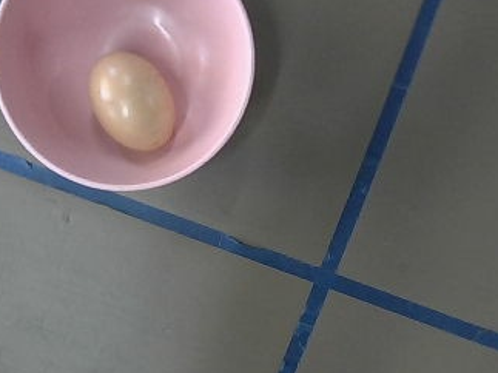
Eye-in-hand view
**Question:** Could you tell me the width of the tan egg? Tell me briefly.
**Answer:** Looks like 0.044 meters.

